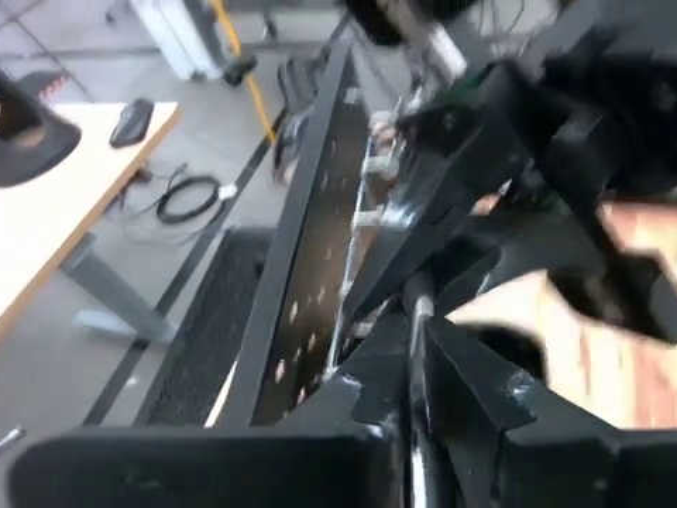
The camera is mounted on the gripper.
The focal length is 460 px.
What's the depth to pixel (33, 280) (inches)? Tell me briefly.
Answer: The depth is 34.9 in.
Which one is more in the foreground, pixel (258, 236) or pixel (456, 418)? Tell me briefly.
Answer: The closer one is pixel (456, 418).
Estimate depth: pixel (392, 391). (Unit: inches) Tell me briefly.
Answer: Estimated at 2.6 in.
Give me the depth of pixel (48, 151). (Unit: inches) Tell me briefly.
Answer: The camera is 44.2 in from pixel (48, 151).
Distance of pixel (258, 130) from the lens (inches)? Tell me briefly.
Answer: Approximately 101.2 in.
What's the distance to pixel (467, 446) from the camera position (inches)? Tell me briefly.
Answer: It's roughly 2.9 in from the lens.
